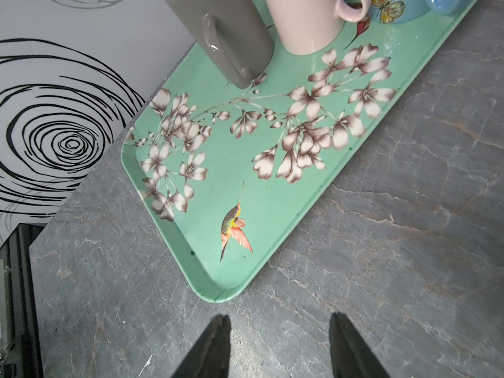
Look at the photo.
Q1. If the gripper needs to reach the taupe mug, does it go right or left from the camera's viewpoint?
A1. left

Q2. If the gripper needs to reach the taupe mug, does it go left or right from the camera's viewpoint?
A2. left

